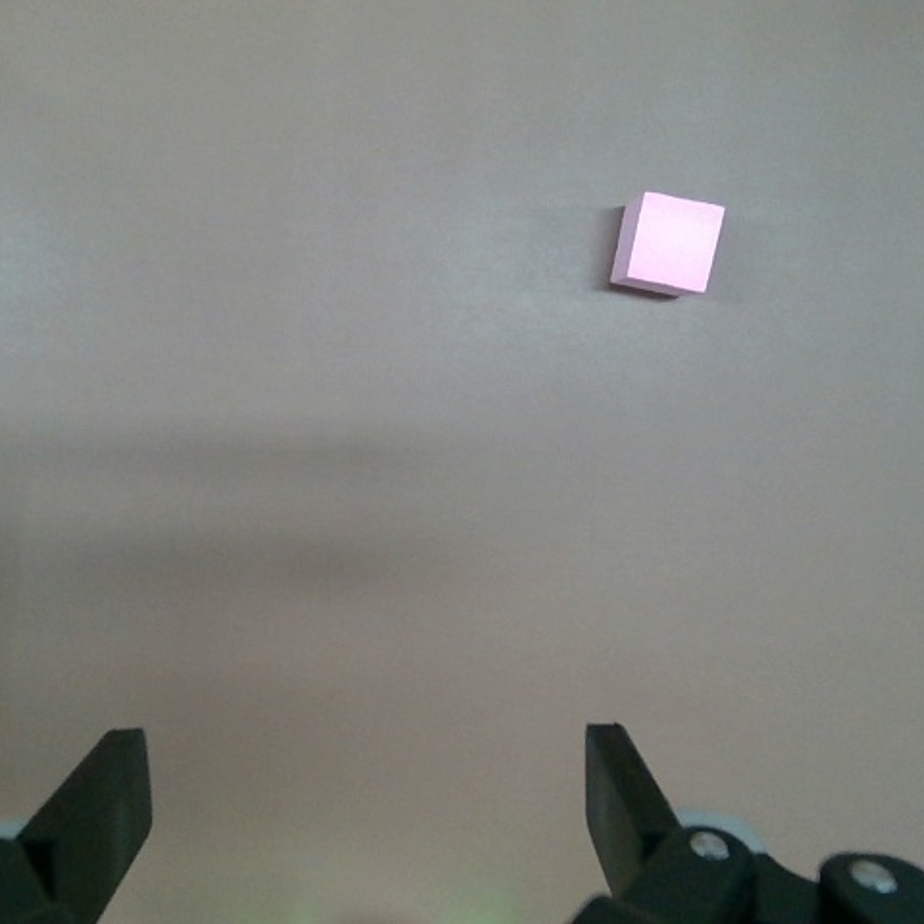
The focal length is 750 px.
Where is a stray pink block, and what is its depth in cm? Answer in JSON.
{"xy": [668, 235], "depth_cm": 54.0}
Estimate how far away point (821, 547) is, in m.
0.630
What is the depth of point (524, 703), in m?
0.663
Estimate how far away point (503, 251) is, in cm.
59.9
